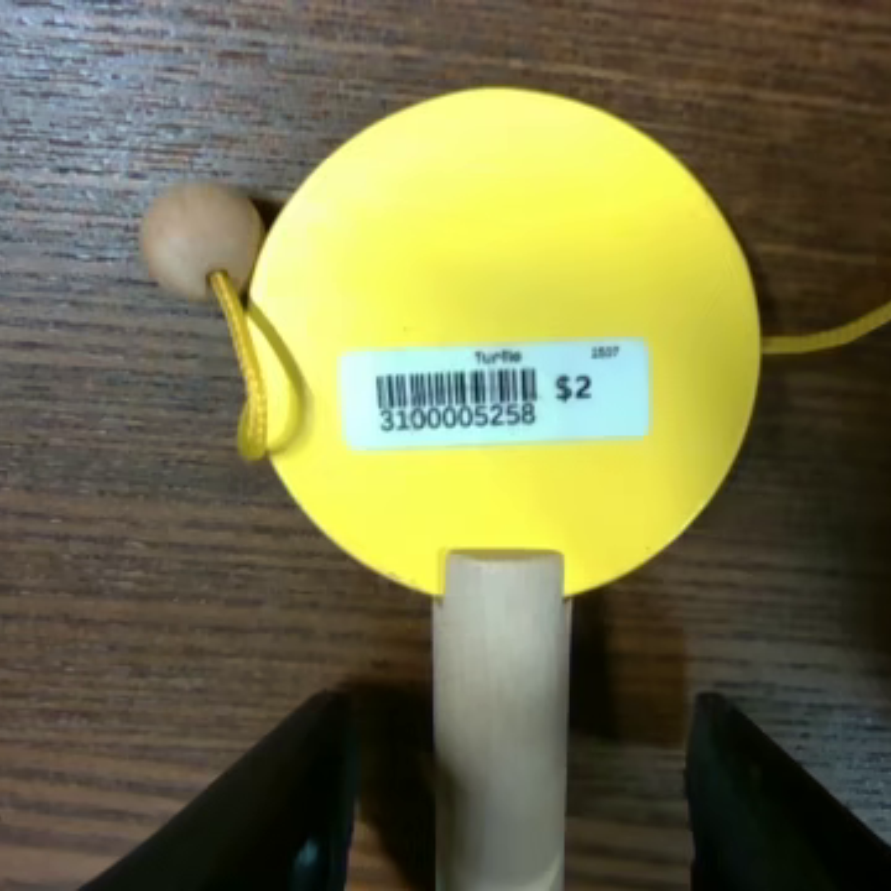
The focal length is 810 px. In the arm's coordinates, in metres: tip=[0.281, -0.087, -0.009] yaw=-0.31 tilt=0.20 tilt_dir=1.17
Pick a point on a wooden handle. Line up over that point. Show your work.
Wooden handle: pixel (501, 615)
Spot straight below the gripper: (518, 732)
Offset right in the picture ≈ -0.002 m
Offset up in the picture ≈ 0.020 m
Picture right, in the arm's axes = (cos(yaw), sin(yaw)) = (cos(-0.31), sin(-0.31)) = (0.952, -0.305)
Picture up, in the arm's axes = (-sin(yaw), cos(yaw)) = (0.305, 0.952)
Move = offset right × picture right + offset up × picture up = -0.002 × (0.952, -0.305) + 0.020 × (0.305, 0.952) = (0.004, 0.020) m
Goal = tip + move = (0.281, -0.087) + (0.004, 0.020) = (0.285, -0.067) m
Distance to move = √(0.004² + 0.020²) = 0.02040 m
Already lined up (within 0.02 m)? 0.02040 ≥ 0.02, so no
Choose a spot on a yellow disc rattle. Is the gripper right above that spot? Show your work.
Yellow disc rattle: pixel (501, 345)
Spot straight below the gripper: (518, 732)
Offset right in the picture ≈ -0.002 m
Offset up in the picture ≈ 0.047 m
Picture right, in the arm's axes = (cos(yaw), sin(yaw)) = (cos(-0.31), sin(-0.31)) = (0.952, -0.305)
Picture up, in the arm's axes = (-sin(yaw), cos(yaw)) = (0.305, 0.952)
Move = offset right × picture right + offset up × picture up = -0.002 × (0.952, -0.305) + 0.047 × (0.305, 0.952) = (0.012, 0.045) m
Goal = tip + move = (0.281, -0.087) + (0.012, 0.045) = (0.293, -0.042) m
Distance to move = √(0.012² + 0.045²) = 0.047 m
Lined up (within 0.02 m)? 0.047 ≥ 0.02, so no
